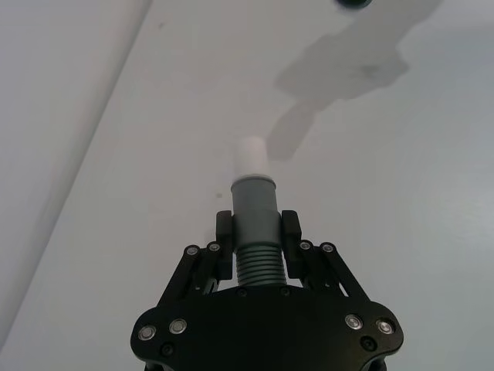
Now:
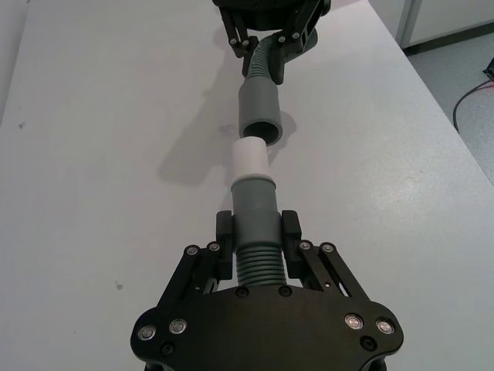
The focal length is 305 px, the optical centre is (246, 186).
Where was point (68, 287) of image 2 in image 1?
[178, 184]
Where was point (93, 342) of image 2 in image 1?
[192, 237]
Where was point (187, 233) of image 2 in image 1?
[302, 166]
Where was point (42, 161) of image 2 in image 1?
[175, 67]
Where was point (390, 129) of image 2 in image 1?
out of view
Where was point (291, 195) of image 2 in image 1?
[428, 158]
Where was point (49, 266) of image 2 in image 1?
[165, 160]
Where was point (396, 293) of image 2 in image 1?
out of view
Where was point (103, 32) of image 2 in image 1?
out of view
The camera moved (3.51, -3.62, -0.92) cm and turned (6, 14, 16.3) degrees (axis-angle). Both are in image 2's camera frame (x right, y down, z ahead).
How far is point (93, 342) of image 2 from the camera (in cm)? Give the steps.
In image 1: (192, 237)
Lens distortion: small
Corrected for the turn = (192, 237) rotated by (-6, -14, -16.3) degrees = (132, 301)
Disparity in y = 301 - 342 = -41 px
Pixels from centre = 301 - 186 = 115 px
Depth = (focal length * move down - pixels from centre * move ahead) / disparity = (305 * (-3.62) - 115 * (-0.92)) / (-41) = (-1104.1 - (-105.8)) / (-41) = -998.3 / (-41) = 24.3 cm
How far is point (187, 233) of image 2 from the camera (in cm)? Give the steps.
In image 1: (302, 166)
Lens distortion: small
Corrected for the turn = (302, 166) rotated by (-6, -14, -16.3) degrees = (224, 194)
Disparity in y = 194 - 233 = -39 px
Pixels from centre = 194 - 186 = 8 px
Depth = (focal length * move down - pixels from centre * move ahead) / disparity = (305 * (-3.62) - 8 * (-0.92)) / (-39) = (-1104.1 - (-7.36)) / (-39) = -1096.74 / (-39) = 28.1 cm
